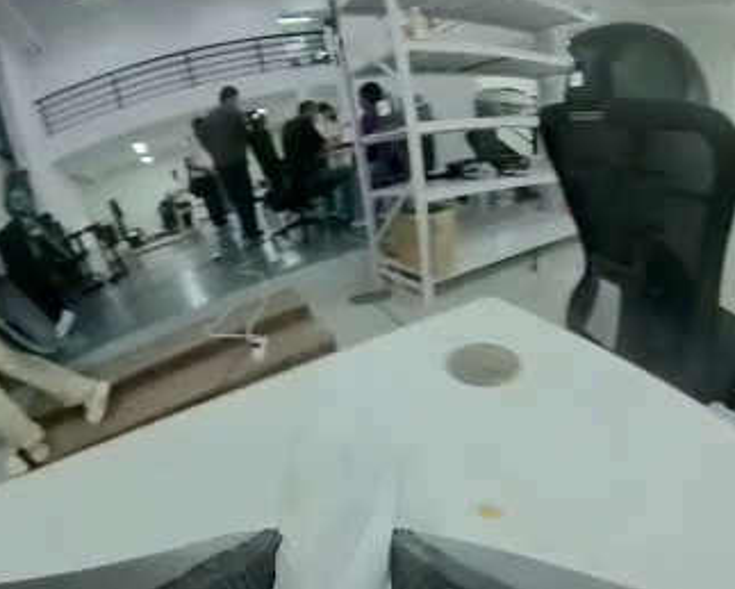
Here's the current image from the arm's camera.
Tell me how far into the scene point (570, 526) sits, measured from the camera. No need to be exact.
0.13 m, roughly.

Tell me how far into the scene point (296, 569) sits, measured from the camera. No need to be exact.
0.08 m, roughly.

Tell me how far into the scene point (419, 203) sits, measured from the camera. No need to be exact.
1.89 m, roughly.

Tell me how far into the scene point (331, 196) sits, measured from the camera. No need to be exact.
3.51 m, roughly.

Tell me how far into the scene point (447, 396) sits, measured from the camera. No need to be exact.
0.23 m, roughly.

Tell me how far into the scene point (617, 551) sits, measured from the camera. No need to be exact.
0.11 m, roughly.

